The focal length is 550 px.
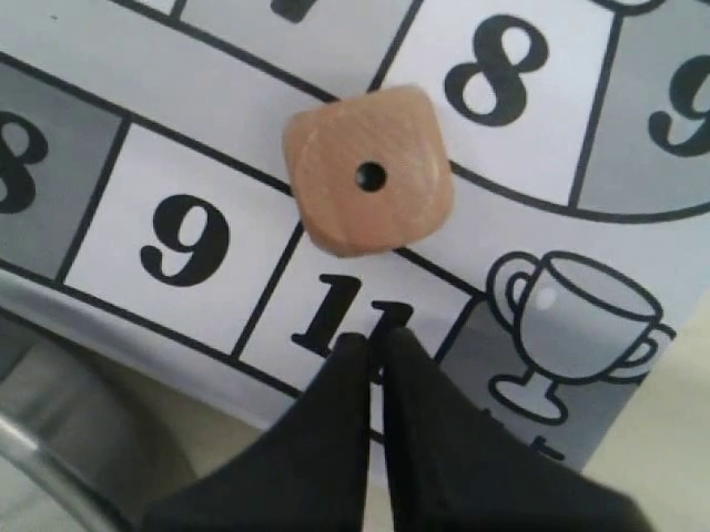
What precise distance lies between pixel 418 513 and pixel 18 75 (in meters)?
0.126

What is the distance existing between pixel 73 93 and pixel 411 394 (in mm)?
102

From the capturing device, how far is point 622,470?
0.480ft

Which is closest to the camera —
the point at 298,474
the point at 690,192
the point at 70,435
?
the point at 298,474

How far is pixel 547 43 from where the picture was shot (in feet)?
0.399

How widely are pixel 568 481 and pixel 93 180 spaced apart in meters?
0.118

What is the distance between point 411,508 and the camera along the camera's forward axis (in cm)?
7.4

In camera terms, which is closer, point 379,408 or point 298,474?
point 298,474

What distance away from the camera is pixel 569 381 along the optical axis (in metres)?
0.141

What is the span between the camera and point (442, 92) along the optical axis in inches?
4.90

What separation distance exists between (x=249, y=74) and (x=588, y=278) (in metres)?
0.094

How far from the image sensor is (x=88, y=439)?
4.40 inches

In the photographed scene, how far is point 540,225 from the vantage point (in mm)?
131

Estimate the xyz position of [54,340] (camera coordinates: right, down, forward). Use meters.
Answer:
(-0.074, 0.024, 0.137)

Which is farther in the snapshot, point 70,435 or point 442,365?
point 442,365

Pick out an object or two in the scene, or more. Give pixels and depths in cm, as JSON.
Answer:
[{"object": "die", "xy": [368, 173], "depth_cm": 10.1}, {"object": "printed board", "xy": [199, 67], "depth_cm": 12.5}]

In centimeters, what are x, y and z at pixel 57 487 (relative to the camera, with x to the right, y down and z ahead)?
(-5.3, 4.3, 9.9)

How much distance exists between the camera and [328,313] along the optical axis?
5.43 inches
